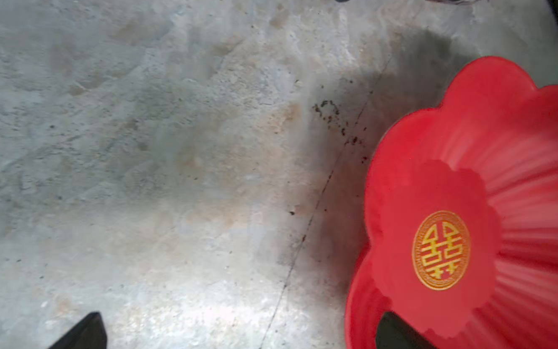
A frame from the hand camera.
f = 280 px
Question: For this photo, is the surface at (178,8) or the bowl near (541,173) closer to the camera?
Answer: The surface at (178,8)

Question: For this photo, is the surface at (24,110) or the surface at (379,83) closer to the camera?
Answer: The surface at (24,110)

Question: For this photo, is the surface at (246,230) or the surface at (369,37) closer to the camera?
Answer: The surface at (246,230)

Question: For this photo, is the surface at (452,309) or the surface at (327,76) closer to the camera?
Answer: The surface at (327,76)

Question: I need the actual distance from the bowl near (541,173) to the surface at (178,8), not the on-screen one. (in inches) Round it.
Answer: 12 inches

